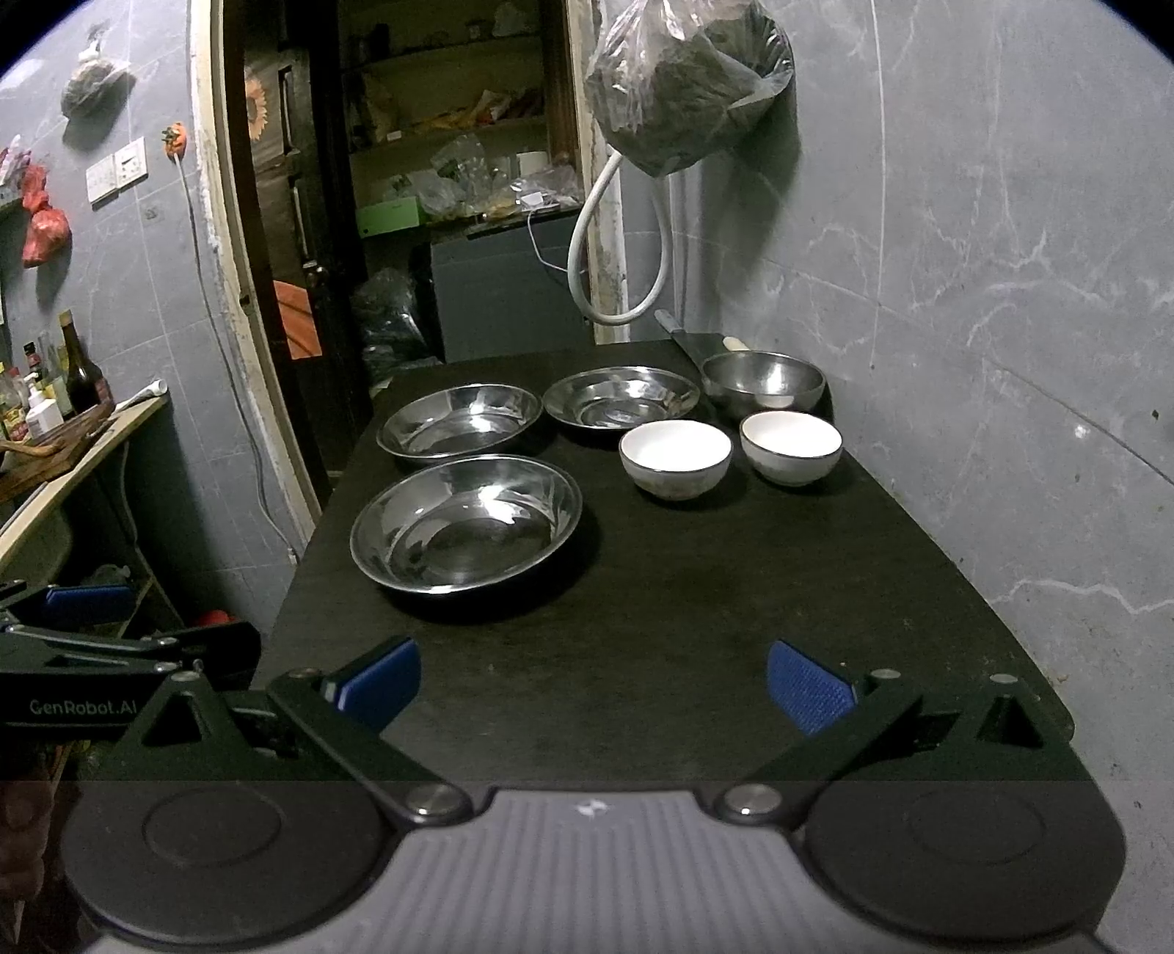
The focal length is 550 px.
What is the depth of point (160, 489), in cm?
97.0
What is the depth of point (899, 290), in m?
0.350
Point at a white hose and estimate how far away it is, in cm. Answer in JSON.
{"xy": [585, 310], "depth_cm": 85.5}
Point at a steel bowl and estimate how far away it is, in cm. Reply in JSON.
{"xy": [462, 525], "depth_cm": 40.1}
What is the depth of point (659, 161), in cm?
56.1
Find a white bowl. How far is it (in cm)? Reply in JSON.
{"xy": [690, 465], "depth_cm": 42.2}
